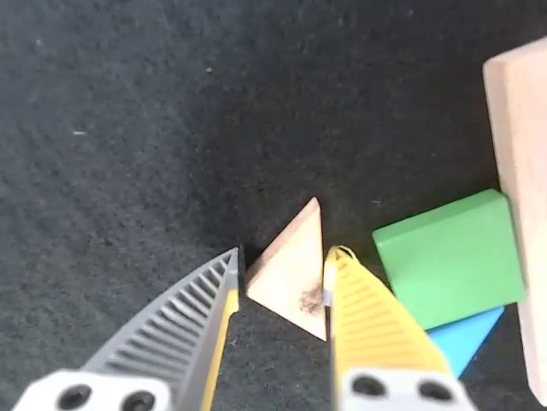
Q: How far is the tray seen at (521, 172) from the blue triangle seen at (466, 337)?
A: 5.2 centimetres
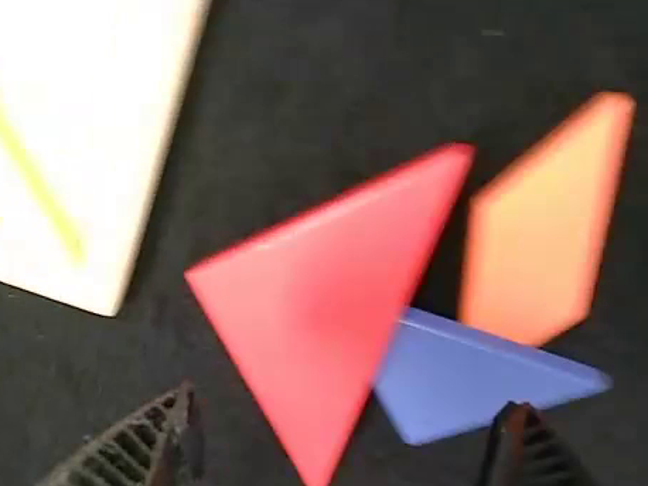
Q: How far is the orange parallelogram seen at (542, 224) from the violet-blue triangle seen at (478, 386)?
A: 4.1 centimetres
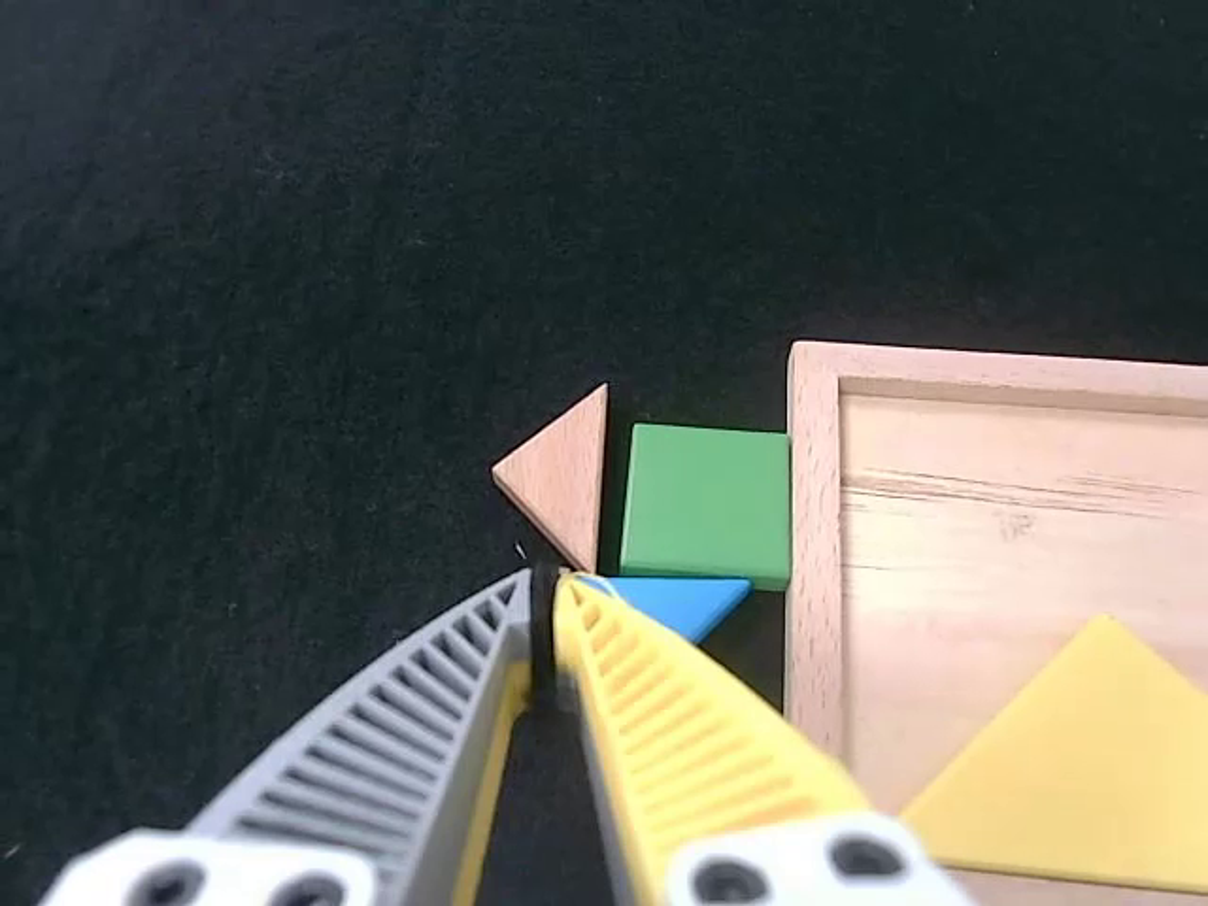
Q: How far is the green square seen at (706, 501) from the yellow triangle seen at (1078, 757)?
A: 8.4 centimetres
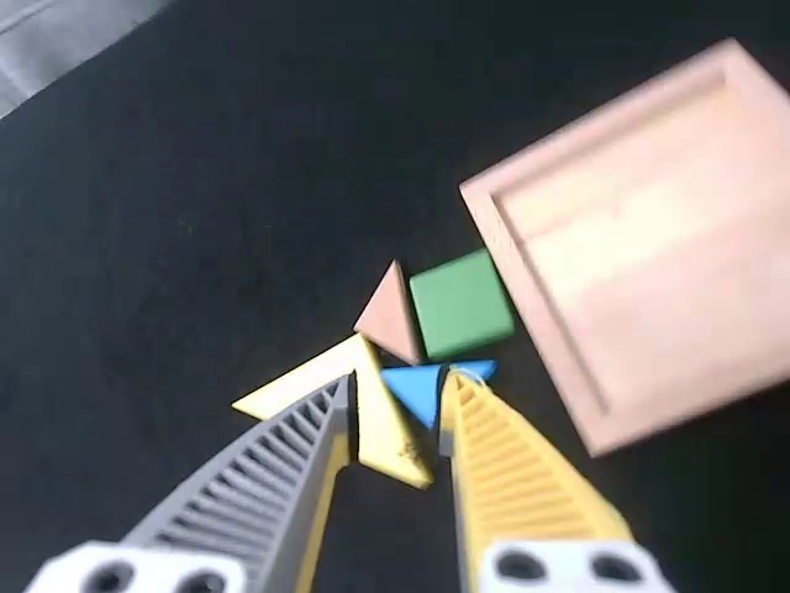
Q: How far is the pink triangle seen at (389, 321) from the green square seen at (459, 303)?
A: 3.2 centimetres
